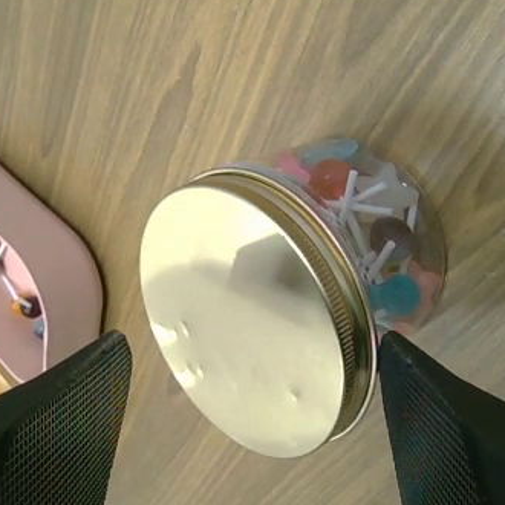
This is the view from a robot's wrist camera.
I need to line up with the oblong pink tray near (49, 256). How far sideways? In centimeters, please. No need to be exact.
left: 12 cm
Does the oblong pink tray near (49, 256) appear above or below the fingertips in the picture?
above
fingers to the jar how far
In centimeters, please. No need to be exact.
about 2 cm
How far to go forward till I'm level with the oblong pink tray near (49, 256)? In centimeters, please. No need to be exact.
about 13 cm
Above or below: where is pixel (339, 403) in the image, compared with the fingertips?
below
